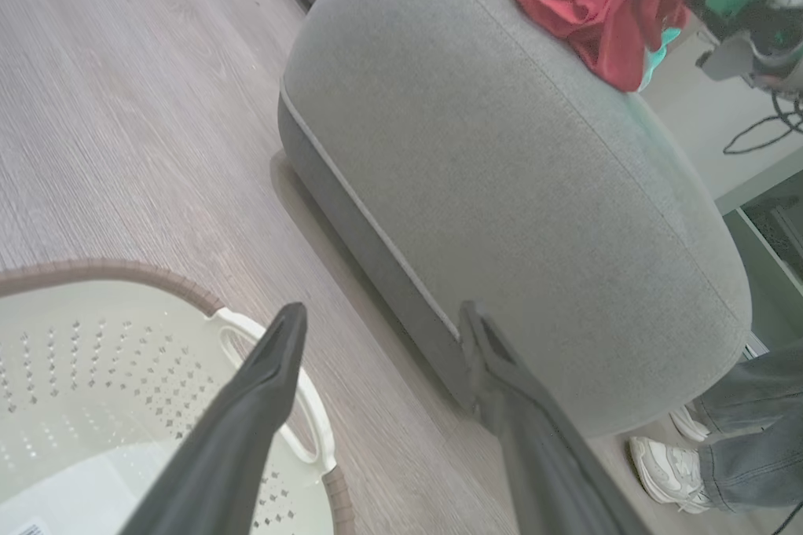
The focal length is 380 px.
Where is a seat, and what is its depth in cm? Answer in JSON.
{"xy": [522, 192], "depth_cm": 36.5}
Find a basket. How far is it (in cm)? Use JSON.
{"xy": [51, 374], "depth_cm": 24.0}
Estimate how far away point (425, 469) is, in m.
0.461
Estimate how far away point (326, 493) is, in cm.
22.2
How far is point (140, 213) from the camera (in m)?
0.405
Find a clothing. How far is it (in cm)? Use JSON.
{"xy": [601, 27], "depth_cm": 33.6}
